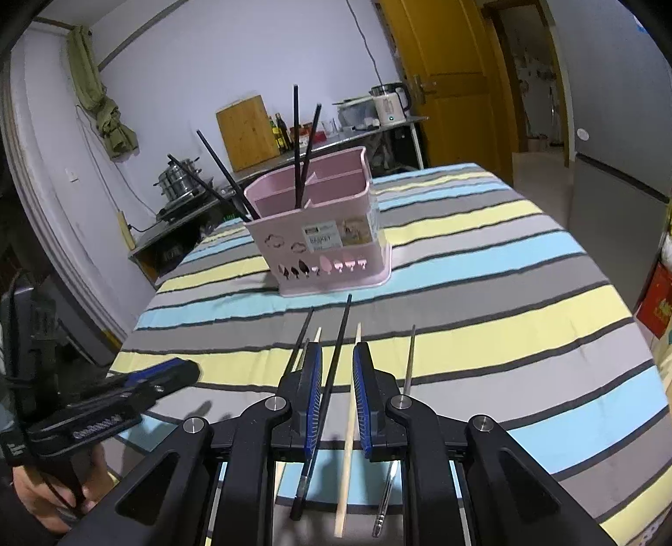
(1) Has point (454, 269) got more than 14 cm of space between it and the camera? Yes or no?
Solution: Yes.
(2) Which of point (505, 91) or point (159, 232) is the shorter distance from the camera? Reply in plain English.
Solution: Pretty sure it's point (159, 232).
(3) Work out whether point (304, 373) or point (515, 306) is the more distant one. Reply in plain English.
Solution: I think point (515, 306).
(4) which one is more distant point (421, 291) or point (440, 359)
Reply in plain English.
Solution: Looks like point (421, 291).
